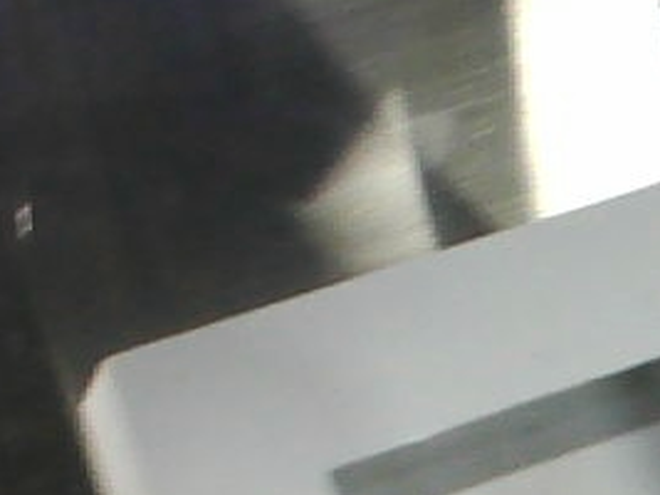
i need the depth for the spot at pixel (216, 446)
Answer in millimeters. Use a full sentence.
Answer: The spot at pixel (216, 446) has a depth from the camera of 141 mm.
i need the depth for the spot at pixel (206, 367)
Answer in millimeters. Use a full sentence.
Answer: The spot at pixel (206, 367) has a depth from the camera of 143 mm.
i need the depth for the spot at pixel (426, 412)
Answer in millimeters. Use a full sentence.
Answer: The spot at pixel (426, 412) has a depth from the camera of 147 mm.
